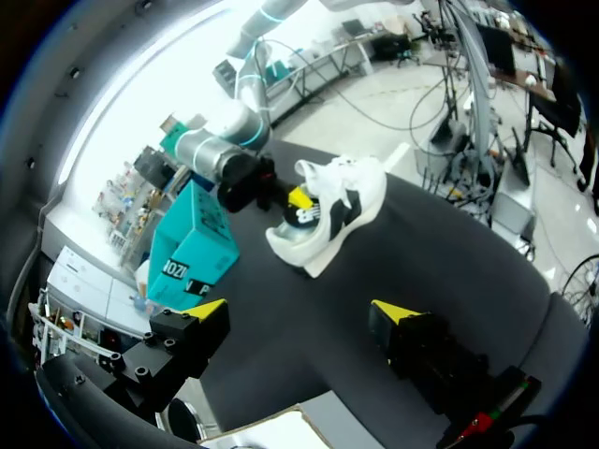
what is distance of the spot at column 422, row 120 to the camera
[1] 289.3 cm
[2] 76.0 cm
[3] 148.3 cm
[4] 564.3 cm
[3] 148.3 cm
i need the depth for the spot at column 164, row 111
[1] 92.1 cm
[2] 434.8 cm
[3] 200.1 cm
[3] 200.1 cm
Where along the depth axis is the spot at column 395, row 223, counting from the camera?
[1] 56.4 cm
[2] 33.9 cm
[2] 33.9 cm
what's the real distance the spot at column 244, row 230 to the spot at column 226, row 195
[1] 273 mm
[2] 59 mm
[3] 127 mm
[1] 273 mm
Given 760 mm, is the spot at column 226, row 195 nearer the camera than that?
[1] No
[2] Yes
[2] Yes
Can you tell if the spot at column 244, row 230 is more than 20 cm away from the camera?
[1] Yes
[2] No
[1] Yes
